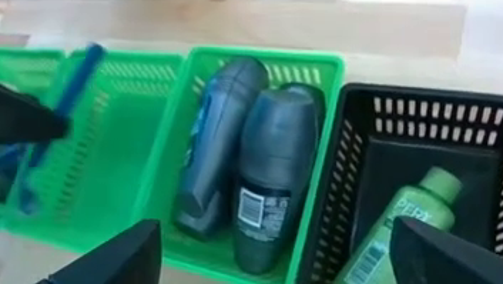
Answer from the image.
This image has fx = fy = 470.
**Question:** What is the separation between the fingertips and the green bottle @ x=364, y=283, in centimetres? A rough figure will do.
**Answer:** 18

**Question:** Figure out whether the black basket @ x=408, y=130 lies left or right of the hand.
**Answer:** right

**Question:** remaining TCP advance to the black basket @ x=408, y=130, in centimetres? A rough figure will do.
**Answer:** 20

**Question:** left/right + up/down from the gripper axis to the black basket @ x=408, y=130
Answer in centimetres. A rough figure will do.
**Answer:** 10 right, 3 down

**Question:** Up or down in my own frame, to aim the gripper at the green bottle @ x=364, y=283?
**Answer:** down

